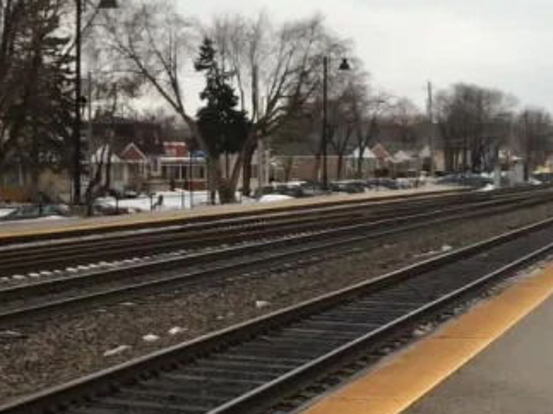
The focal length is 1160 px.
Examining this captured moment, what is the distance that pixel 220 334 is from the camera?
40.2ft

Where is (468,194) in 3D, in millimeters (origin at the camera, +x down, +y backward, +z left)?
(-765, -73868, -11551)

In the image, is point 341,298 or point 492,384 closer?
point 492,384

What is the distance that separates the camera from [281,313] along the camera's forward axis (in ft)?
46.4

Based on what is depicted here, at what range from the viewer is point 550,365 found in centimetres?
1125

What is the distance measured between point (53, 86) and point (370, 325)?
150 ft

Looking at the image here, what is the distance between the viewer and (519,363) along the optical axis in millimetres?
11315

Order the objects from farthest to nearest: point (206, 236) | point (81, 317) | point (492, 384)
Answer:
1. point (206, 236)
2. point (81, 317)
3. point (492, 384)

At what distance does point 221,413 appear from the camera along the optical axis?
8.43 meters

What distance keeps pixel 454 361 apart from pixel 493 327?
2583mm

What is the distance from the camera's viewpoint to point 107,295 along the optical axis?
16.2 meters

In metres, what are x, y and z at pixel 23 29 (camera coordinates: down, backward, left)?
(-6.63, -42.66, 9.39)

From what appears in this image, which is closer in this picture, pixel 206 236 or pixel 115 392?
pixel 115 392

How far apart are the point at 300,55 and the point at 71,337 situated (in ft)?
225

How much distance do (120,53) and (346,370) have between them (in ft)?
195

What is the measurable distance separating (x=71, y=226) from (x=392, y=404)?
2536 cm

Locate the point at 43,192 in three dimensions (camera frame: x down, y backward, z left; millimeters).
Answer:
(-1008, -77062, 15584)

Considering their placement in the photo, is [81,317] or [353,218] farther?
[353,218]

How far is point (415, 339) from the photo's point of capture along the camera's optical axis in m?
13.3

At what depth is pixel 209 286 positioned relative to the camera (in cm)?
1871

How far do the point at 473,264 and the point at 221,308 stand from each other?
8.96 metres

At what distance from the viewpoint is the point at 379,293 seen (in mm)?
18001

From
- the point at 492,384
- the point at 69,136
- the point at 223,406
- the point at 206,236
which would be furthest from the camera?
the point at 69,136
